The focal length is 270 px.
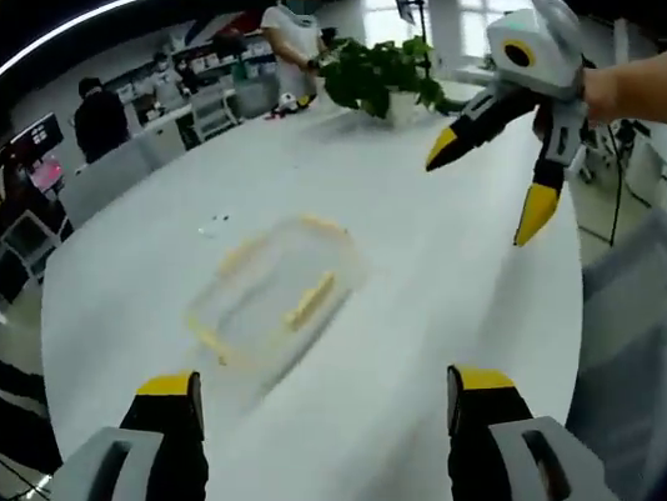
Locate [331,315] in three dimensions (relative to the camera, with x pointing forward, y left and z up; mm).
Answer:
(294, 2, -73)

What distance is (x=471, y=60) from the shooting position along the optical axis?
301.6 cm

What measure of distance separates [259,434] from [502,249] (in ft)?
1.26

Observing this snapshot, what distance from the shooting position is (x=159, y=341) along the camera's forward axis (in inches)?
11.09

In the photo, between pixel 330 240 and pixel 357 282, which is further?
pixel 330 240

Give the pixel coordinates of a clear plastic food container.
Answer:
[276,292]

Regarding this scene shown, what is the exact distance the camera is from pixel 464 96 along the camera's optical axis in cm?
109.1

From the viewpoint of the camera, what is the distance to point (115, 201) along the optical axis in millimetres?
682

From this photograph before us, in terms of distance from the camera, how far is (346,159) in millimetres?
581

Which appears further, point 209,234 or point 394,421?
point 209,234

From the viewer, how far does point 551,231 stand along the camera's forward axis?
34.0cm

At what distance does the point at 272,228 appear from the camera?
424mm

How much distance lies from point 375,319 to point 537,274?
0.24 m

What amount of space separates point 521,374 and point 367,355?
0.17m

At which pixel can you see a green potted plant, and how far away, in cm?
(384,74), 58.4 cm

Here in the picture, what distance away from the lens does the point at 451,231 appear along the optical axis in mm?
370

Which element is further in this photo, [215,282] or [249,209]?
[249,209]

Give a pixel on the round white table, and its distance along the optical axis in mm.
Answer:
[417,324], 272 mm

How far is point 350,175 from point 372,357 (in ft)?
1.23

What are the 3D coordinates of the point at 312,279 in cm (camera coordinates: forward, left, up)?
(33.7, 2.6, -3.7)
